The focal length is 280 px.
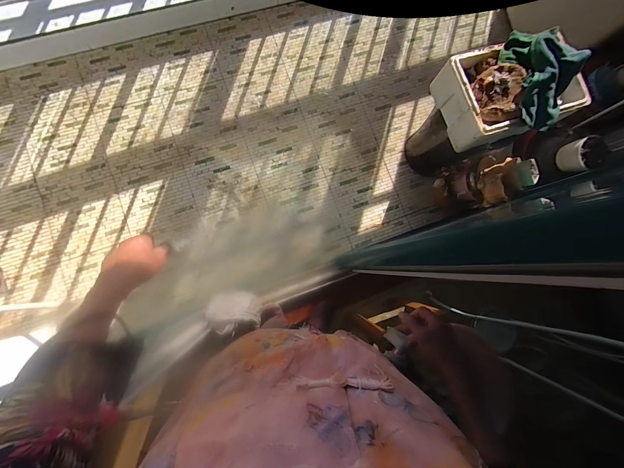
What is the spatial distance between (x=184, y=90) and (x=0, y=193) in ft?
2.93

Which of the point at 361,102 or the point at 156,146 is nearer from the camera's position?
the point at 156,146

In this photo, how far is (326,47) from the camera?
4.673ft

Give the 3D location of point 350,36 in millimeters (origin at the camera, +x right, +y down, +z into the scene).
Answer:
(196, -1001, 1444)

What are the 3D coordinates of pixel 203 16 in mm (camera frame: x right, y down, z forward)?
(-514, -1026, 1343)

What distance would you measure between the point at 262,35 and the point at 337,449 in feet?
5.52

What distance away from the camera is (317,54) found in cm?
141.4

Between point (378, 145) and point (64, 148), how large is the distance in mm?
1419

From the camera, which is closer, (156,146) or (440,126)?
(440,126)

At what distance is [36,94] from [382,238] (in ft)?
5.58

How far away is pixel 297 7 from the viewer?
1445 millimetres

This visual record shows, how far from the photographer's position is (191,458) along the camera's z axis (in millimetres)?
167

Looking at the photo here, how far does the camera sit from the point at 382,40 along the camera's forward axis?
1.47 m

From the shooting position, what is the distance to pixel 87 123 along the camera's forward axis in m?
1.27

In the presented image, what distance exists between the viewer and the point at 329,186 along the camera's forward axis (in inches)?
52.83

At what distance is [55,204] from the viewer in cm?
121.8

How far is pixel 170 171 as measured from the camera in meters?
1.28

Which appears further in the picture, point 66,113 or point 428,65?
point 428,65

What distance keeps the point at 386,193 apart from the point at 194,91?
1024 millimetres

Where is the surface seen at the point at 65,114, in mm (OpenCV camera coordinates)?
(-1102, -533, 1272)

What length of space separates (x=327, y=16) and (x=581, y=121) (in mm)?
1235
